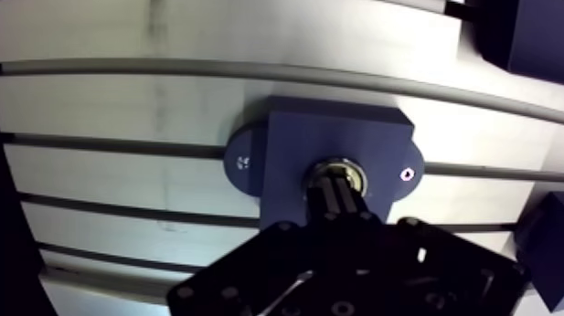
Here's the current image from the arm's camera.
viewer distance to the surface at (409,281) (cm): 9.2
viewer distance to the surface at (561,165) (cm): 21.7
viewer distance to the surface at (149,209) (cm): 22.6
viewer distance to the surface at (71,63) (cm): 17.5
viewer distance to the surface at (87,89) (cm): 17.7
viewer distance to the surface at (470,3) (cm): 16.2
